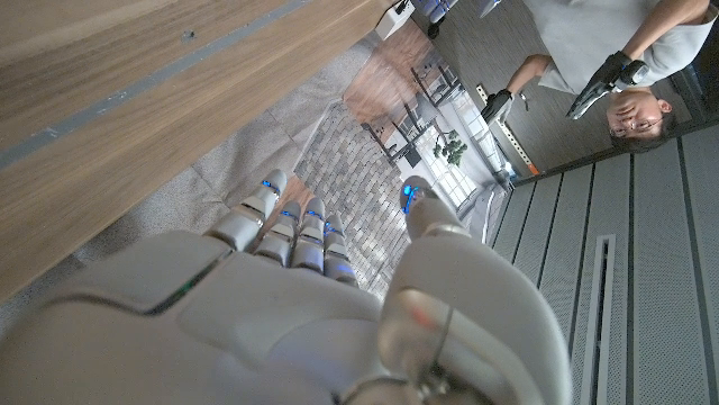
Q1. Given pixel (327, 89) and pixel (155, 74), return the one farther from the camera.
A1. pixel (327, 89)

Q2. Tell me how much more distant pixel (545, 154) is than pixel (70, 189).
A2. 183.3 cm

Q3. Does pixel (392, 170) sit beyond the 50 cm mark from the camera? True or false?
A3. true

